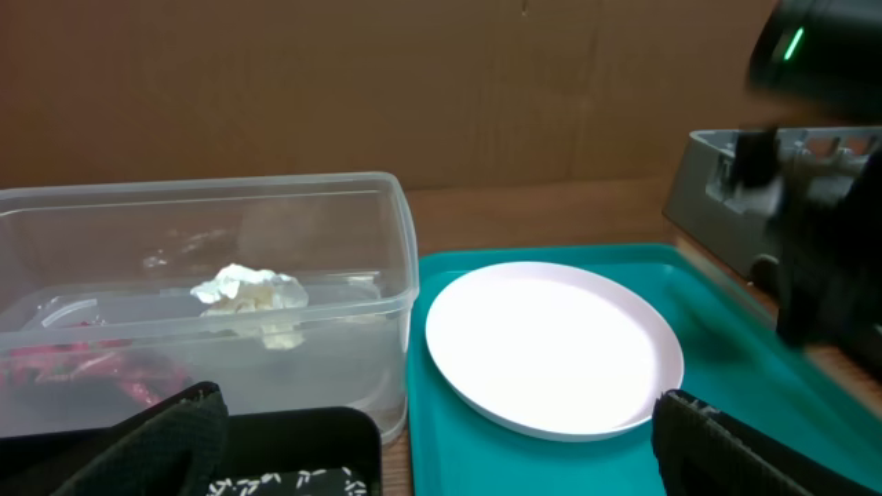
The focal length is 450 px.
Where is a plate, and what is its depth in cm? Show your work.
Pixel: (556, 352)
Endpoints: (425, 323), (681, 380)
Size in the image = sqrt((681 - 425)**2 + (380 - 323)**2) = 262 px
Real size ~ 18.2 cm
Distance = focal length * real size / size in the image = 450 * 18.2 / 262 = 31.3 cm
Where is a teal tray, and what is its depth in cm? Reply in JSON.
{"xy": [751, 378], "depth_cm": 32.5}
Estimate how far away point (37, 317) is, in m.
0.361
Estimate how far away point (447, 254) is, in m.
0.436
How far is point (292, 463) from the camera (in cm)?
25.5
